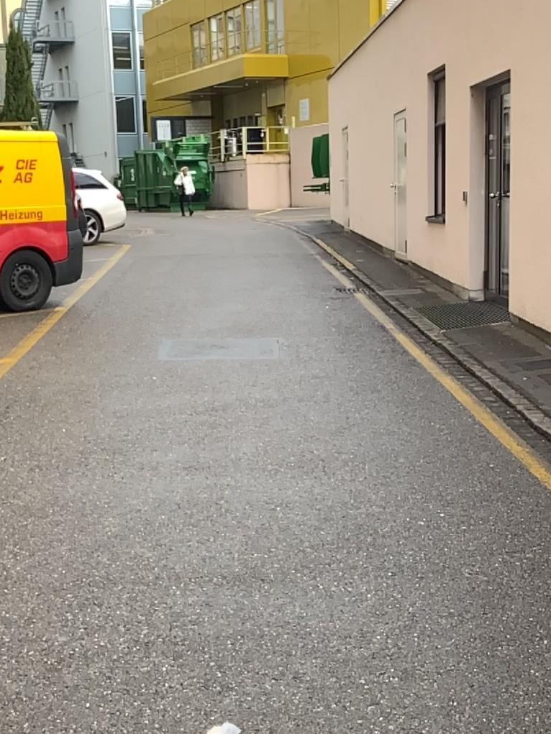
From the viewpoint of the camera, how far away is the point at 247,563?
4387mm

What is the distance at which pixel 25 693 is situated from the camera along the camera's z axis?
3.36 m

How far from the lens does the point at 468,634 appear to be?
3819 millimetres

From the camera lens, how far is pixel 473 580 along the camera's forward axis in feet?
14.1

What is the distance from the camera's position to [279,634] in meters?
3.79

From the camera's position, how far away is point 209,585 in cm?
418

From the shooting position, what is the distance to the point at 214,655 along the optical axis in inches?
143
